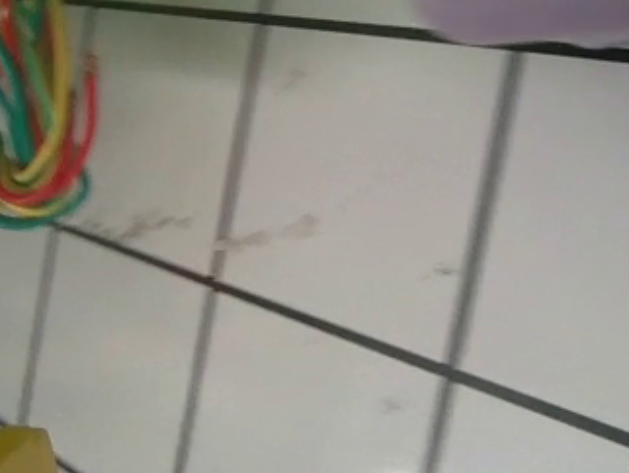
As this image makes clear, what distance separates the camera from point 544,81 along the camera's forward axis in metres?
0.218

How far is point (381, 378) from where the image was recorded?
25.0 centimetres

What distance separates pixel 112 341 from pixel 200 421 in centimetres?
5.7

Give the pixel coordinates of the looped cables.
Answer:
[4,112]

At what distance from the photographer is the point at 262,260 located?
27.8cm

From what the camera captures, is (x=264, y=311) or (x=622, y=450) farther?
(x=264, y=311)

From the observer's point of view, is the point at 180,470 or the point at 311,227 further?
the point at 180,470

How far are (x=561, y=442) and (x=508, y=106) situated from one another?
3.77 inches

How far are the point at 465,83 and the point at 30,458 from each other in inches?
6.99

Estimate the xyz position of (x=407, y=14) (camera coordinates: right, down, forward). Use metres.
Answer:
(0.030, -0.071, 0.243)

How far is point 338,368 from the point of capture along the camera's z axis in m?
0.260

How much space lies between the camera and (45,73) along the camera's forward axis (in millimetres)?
201

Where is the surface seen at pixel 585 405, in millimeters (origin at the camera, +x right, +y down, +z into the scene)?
(74, 46, 212)

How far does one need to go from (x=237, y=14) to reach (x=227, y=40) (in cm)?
1.0

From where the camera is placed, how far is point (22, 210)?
20.6 centimetres

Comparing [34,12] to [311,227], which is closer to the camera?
[34,12]

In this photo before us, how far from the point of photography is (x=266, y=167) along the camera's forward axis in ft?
0.910

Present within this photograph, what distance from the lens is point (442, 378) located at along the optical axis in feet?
0.779
